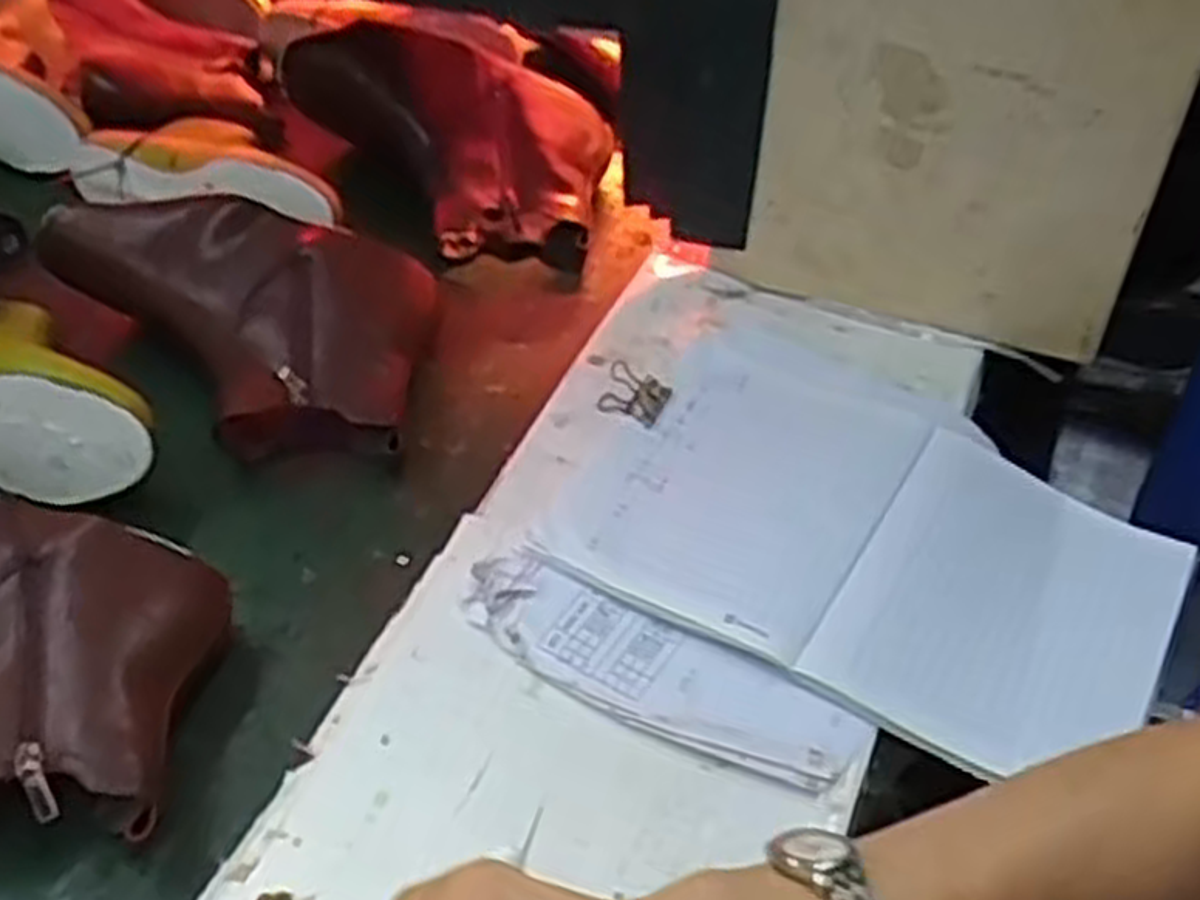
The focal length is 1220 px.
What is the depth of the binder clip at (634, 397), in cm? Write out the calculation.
Endpoints: (607, 375), (671, 398)
Real span ≈ 4.0 cm
Apparent span = sqrt((671 - 607)^2 + (398 - 375)^2) = 68 px
Depth = focal length * real span / apparent span = 1220 * 4.0 / 68 = 71.8 cm
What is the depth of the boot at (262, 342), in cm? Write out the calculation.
Endpoints: (34, 236), (424, 352)
Real span ≈ 25.6 cm
Apparent span = sqrt((424 - 34)^2 + (352 - 236)^2) = 407 px
Depth = focal length * real span / apparent span = 1220 * 25.6 / 407 = 76.7 cm
